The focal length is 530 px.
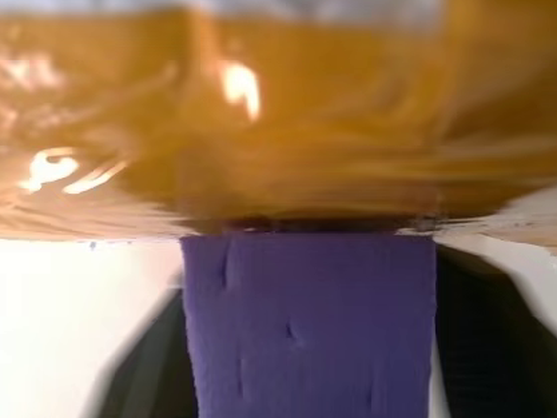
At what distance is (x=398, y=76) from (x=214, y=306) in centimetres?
3.3

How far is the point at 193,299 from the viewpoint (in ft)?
0.21

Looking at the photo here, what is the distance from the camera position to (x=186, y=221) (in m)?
0.07

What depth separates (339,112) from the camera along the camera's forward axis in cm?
5.2

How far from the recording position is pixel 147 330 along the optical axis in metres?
0.07

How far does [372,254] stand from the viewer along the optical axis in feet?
0.21

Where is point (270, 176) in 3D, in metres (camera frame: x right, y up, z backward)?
(-0.001, 0.004, -0.062)

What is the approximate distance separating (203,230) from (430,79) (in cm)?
3.6

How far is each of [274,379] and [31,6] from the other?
47mm

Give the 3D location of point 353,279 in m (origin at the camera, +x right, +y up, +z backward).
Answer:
(0.009, -0.008, -0.063)

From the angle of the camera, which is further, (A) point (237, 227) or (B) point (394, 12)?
(A) point (237, 227)

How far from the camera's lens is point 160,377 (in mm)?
63

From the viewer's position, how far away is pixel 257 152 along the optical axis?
0.06m

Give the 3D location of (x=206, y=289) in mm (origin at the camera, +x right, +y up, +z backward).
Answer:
(-8, -9, -62)

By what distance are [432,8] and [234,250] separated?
0.03 metres

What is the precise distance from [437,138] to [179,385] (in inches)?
1.66

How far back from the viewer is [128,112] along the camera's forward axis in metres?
0.06

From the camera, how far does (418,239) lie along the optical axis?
0.210ft
